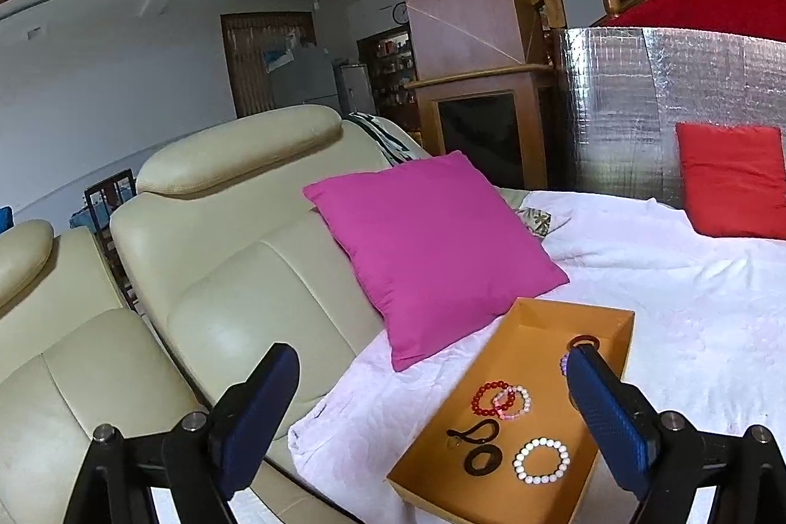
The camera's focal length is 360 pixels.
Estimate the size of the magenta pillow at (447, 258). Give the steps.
Physical size ≈ 34.0 cm
Edges: (399, 165), (482, 327)
Size in the image = sqrt((482 - 399)^2 + (327 - 165)^2) = 182 px
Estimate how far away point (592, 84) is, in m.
1.020
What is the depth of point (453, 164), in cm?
75.5
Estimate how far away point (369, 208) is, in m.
0.610
